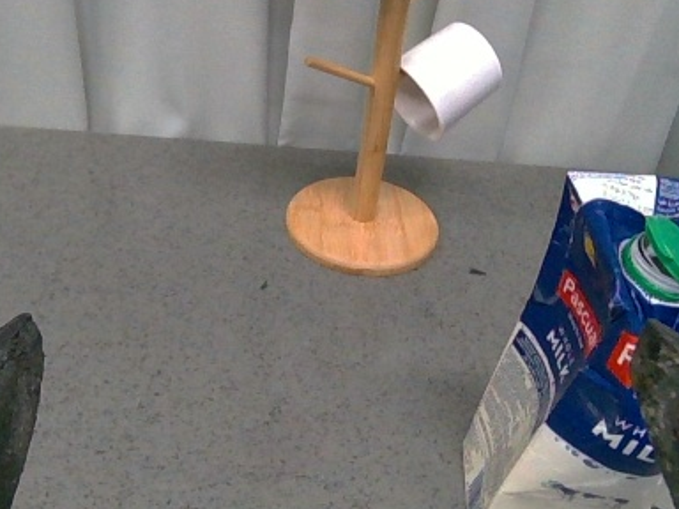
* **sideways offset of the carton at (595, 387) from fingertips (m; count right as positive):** +0.12
